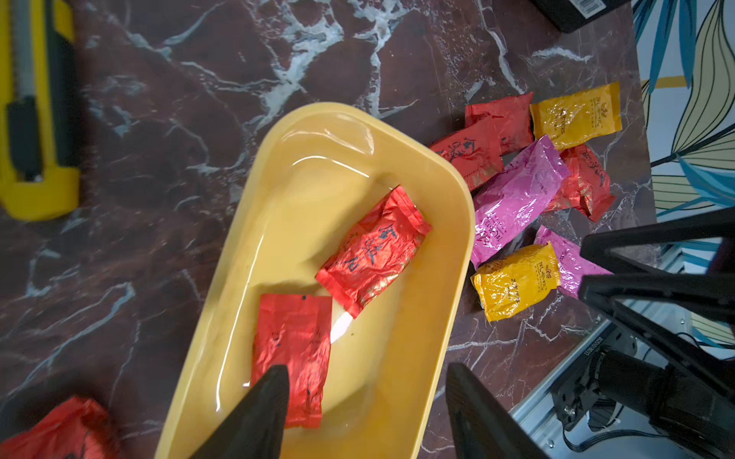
Q1. does the gripper need to shift right to line up with the orange-yellow tea bag at pixel (580,117)
Format: JSON
A1. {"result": true}

Q2. The pink sachet at pixel (516,195) closer than 60 cm to the fingertips? Format: JSON
A2. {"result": true}

Q3. Does the TCP fall short of the orange-yellow tea bag at pixel (580,117) after 59 cm along its heading? Format: JSON
A3. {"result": false}

Q4. Should the TCP slide left or right to align with the red tea bag at pixel (292,343)? Format: JSON
A4. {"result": "left"}

Q5. Suppose you drive the end effector forward by 5 cm. Would you still come up short of the red tea bag at pixel (292,343)? Format: JSON
A5. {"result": true}

